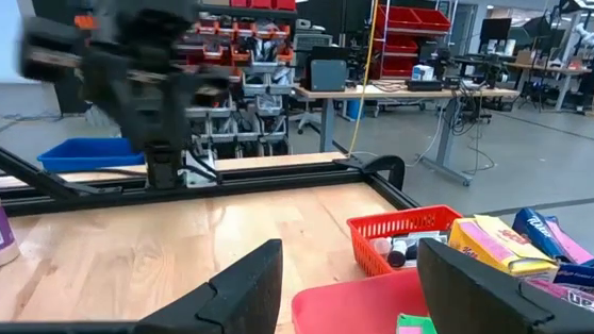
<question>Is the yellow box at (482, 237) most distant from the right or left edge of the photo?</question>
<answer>left</answer>
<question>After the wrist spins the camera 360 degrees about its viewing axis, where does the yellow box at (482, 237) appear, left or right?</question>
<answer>right</answer>
